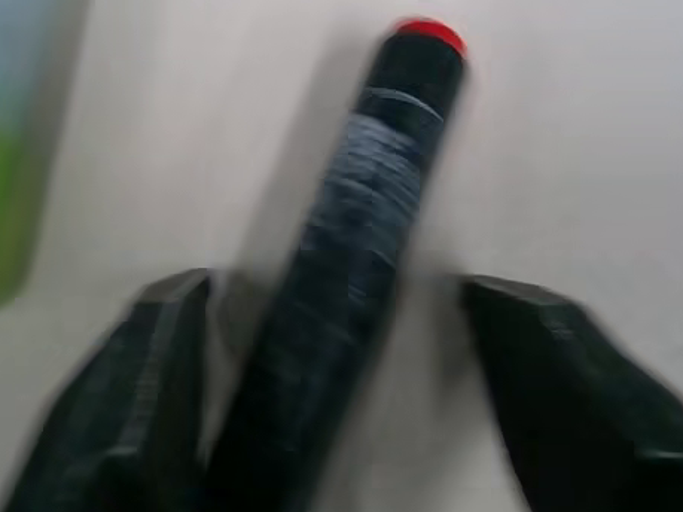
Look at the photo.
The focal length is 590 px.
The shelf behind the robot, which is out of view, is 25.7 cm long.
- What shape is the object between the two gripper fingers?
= A long, thin cylinder
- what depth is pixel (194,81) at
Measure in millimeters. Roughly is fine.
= 122
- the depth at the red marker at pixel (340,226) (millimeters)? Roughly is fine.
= 96
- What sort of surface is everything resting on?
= It is a plain, pale whitish-grey surface.
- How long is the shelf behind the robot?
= The shelf behind the robot is 25.7 cm long.
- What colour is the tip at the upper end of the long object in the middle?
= The tip at its upper end is red.
